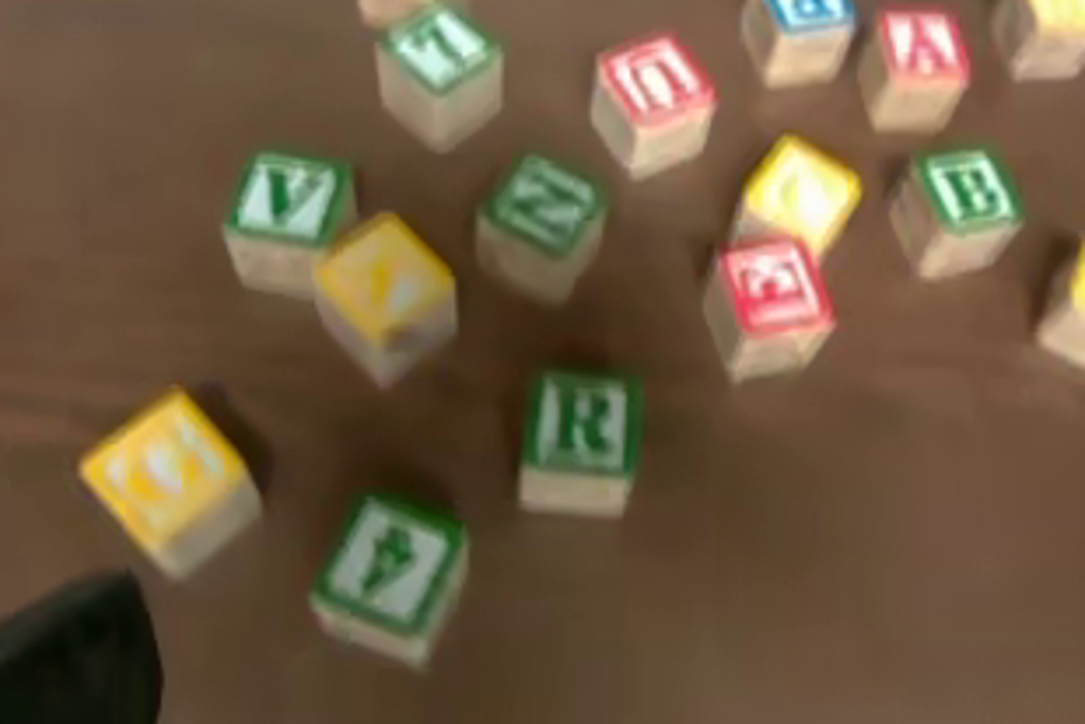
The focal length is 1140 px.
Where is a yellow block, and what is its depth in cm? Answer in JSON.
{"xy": [386, 281], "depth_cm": 32.3}
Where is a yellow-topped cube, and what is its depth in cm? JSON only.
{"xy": [162, 473], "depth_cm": 28.7}
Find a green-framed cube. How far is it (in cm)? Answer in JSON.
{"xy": [393, 571], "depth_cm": 28.4}
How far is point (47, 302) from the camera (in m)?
0.335
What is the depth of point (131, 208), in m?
0.354
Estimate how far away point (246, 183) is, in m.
0.332
